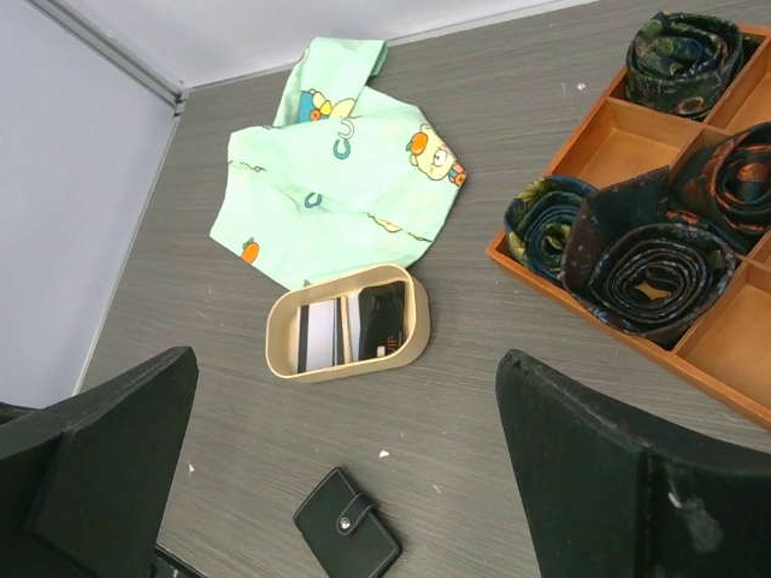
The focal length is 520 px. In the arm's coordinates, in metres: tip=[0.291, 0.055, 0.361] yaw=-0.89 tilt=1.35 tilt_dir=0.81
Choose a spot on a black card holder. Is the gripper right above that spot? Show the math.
Black card holder: at (357, 550)
Spot straight below the gripper: (576, 474)
Error right in the picture ≈ -0.200 m
Error up in the picture ≈ -0.055 m
Picture right, in the arm's axes = (cos(yaw), sin(yaw)) = (cos(-0.89), sin(-0.89)) = (0.629, -0.777)
Picture up, in the arm's axes = (-sin(yaw), cos(yaw)) = (0.777, 0.629)
Move = error right × picture right + error up × picture up = -0.200 × (0.629, -0.777) + (-0.055) × (0.777, 0.629) = (-0.169, 0.121) m
Target = tip + move = (0.291, 0.055) + (-0.169, 0.121) = (0.122, 0.176) m
Distance to move = √((-0.169)² + 0.121²) = 0.208 m
Lined up (within 0.02 m)? 0.208 ≥ 0.02, so no
